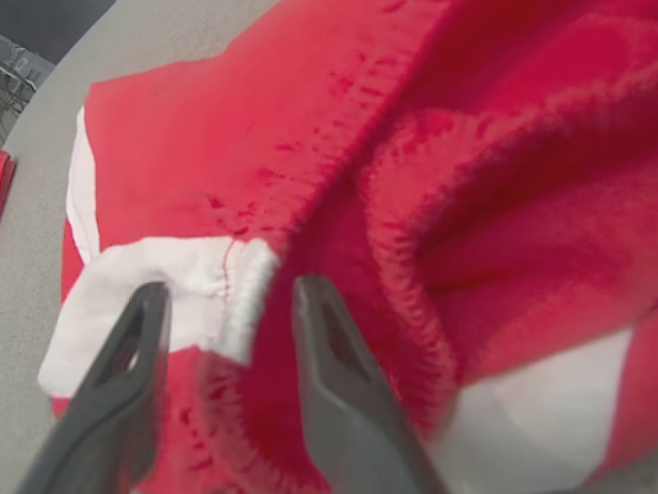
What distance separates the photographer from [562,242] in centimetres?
10.6

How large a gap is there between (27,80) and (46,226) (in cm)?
97.6

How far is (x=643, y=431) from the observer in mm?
113

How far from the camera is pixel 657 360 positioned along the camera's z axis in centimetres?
10.2

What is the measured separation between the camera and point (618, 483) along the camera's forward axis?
0.396 ft

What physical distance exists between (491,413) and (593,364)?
18 millimetres

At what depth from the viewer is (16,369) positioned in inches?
12.82

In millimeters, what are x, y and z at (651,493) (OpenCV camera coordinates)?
(54, 42, 117)

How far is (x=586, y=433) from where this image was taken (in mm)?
113

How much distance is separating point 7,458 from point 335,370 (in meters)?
0.287

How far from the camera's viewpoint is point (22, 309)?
13.50 inches

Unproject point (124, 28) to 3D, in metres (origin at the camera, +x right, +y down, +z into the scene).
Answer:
(-0.154, -0.165, 0.431)

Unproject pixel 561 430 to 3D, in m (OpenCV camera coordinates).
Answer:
(0.039, 0.031, 0.114)

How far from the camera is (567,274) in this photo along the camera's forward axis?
0.359 ft

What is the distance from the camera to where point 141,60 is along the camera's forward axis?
35.4 cm

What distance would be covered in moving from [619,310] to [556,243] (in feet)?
0.045
